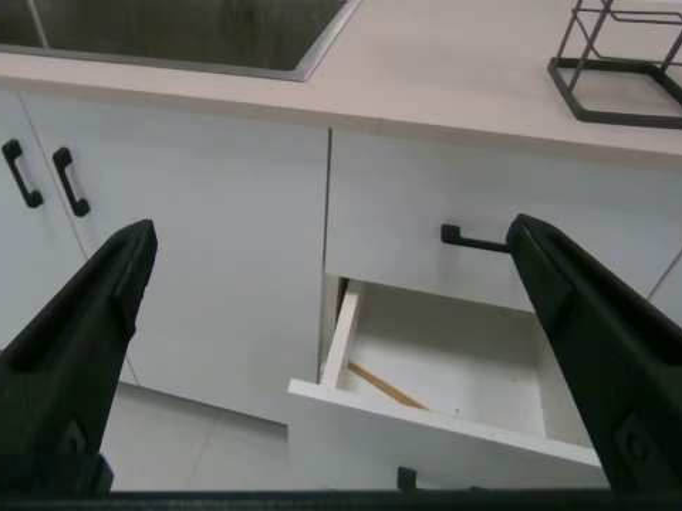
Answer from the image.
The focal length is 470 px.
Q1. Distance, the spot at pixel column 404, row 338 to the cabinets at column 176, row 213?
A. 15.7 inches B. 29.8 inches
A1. A

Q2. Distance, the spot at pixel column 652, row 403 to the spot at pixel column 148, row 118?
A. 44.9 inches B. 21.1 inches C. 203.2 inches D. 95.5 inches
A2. B

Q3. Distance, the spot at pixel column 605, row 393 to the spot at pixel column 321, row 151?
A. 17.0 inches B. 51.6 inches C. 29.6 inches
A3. A

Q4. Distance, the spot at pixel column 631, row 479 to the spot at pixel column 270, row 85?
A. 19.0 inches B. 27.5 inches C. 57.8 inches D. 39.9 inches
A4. A

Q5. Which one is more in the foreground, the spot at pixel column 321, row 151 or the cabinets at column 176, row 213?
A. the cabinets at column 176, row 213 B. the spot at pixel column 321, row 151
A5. B

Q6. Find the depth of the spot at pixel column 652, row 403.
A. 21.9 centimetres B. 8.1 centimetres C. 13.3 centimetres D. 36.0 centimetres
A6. B

